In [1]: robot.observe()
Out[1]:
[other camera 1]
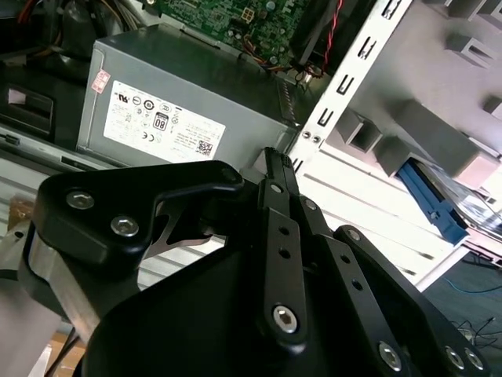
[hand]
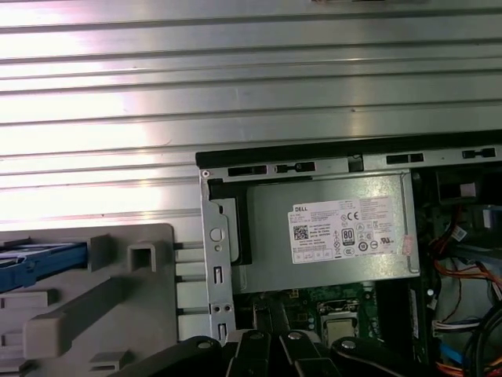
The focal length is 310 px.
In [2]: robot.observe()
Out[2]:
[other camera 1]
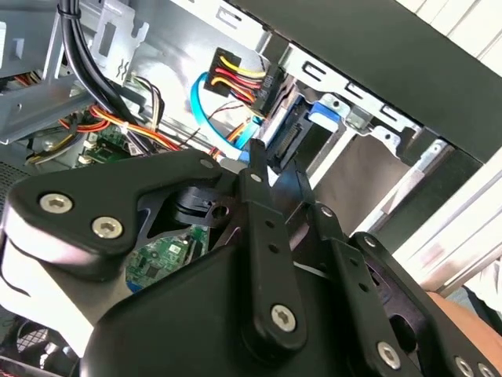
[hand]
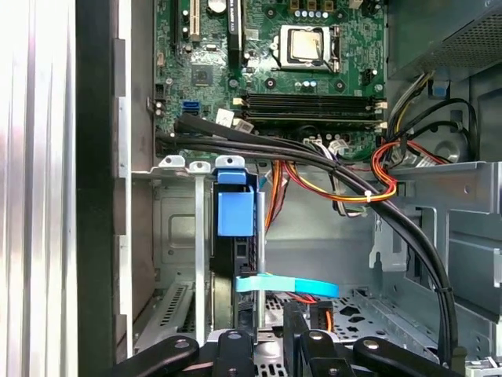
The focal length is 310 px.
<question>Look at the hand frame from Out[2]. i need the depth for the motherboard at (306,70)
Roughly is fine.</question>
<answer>0.33 m.</answer>
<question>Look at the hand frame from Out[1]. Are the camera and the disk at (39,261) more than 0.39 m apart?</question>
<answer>No.</answer>
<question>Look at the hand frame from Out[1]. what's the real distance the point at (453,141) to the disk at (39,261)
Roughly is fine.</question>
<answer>0.34 m.</answer>
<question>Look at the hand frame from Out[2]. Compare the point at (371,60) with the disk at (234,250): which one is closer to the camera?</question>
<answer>The disk at (234,250).</answer>
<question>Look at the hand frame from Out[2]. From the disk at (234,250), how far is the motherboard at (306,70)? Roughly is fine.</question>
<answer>0.23 m.</answer>
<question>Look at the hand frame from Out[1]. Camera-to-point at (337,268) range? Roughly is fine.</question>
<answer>0.22 m.</answer>
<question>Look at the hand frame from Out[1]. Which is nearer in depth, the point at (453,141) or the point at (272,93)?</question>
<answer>The point at (453,141).</answer>
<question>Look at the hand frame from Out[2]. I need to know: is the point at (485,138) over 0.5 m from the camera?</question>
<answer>No.</answer>
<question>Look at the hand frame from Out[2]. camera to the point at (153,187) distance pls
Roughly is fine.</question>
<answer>0.33 m.</answer>
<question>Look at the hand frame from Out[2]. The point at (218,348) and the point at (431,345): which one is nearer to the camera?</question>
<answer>The point at (218,348).</answer>
